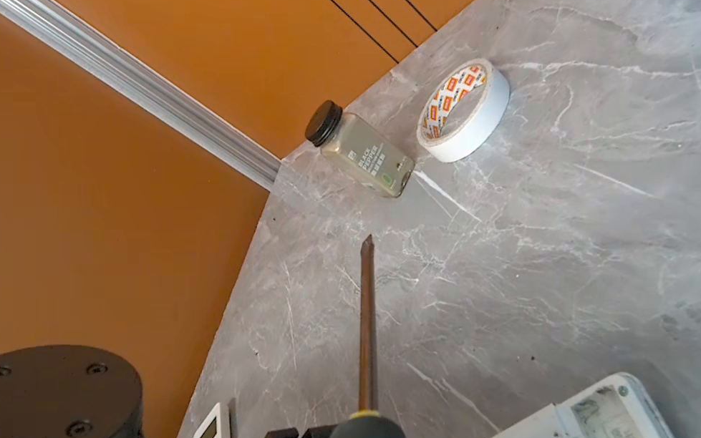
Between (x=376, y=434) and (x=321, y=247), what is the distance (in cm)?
49.1

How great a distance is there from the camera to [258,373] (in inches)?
21.57

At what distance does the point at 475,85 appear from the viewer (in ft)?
1.532

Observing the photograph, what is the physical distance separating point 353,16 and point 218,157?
0.357 meters

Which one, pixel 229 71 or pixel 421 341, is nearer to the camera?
pixel 421 341

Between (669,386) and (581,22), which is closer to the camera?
(669,386)

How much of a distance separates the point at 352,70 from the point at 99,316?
1.569ft

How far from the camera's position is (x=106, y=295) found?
26.97 inches

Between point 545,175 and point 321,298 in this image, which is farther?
point 321,298

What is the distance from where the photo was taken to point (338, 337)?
454 millimetres

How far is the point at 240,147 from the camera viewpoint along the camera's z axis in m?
0.870

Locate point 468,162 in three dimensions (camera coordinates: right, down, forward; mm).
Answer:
(104, -47, 420)

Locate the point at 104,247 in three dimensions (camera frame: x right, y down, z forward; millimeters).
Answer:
(-352, 38, 702)

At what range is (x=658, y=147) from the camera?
0.901ft

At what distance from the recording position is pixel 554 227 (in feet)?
1.007

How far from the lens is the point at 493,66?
1.382 feet

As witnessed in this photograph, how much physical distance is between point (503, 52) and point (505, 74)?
0.035 meters
